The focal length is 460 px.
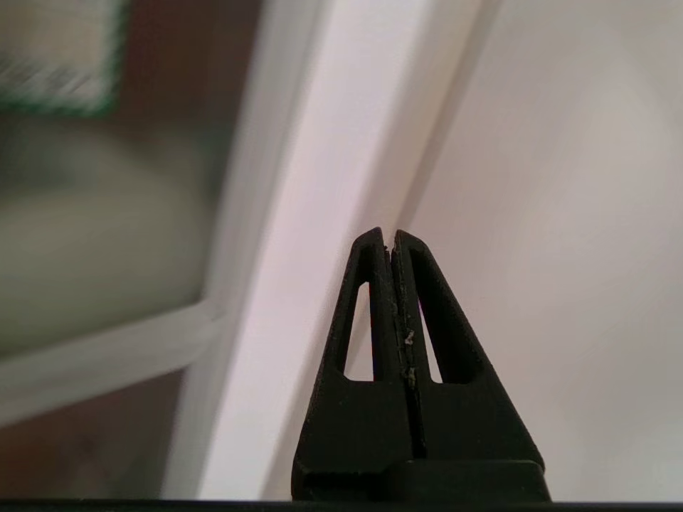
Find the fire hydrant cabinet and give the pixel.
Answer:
(263,213)

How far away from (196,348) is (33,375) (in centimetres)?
18.3

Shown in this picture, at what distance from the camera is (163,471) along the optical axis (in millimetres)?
693

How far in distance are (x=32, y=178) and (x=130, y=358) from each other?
0.243 meters

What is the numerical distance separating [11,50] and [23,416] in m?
0.355

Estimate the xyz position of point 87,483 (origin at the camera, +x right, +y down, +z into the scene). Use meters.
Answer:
(-0.324, 0.290, 0.586)

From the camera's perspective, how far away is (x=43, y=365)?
464mm

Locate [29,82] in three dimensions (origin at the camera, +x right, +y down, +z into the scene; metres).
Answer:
(-0.231, -0.128, 0.340)

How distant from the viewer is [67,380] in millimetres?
490

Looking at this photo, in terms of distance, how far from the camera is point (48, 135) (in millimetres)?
367

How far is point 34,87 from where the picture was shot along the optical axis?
344 millimetres

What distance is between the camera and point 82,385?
504mm

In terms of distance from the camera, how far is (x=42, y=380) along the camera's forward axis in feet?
1.541

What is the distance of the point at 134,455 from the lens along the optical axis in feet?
2.056
